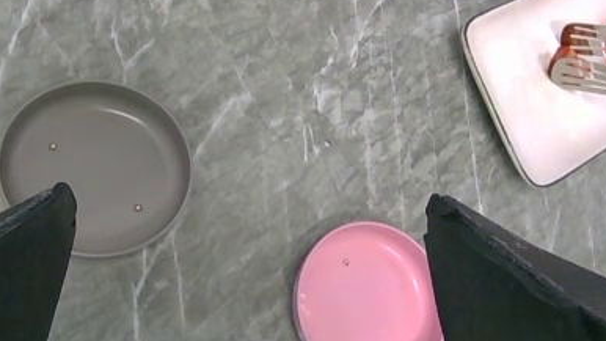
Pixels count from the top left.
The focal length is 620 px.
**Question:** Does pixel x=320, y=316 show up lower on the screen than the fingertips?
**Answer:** yes

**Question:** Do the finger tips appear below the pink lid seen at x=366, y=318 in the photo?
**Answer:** no

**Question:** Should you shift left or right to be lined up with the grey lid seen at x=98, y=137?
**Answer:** left

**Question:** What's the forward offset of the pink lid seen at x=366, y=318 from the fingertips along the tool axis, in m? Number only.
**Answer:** 0.095

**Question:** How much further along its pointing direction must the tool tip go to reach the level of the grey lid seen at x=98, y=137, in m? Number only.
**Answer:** 0.161

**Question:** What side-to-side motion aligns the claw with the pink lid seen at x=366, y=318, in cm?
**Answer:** right by 7.1

